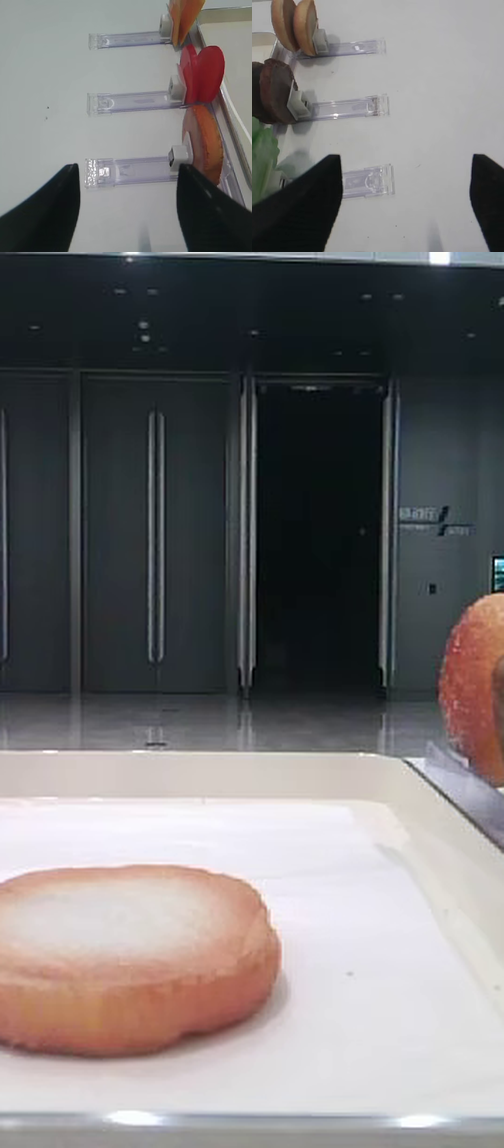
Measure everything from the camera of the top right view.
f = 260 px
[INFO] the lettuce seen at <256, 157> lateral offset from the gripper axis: 14.9 cm to the left
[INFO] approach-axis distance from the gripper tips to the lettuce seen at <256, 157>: 12.2 cm
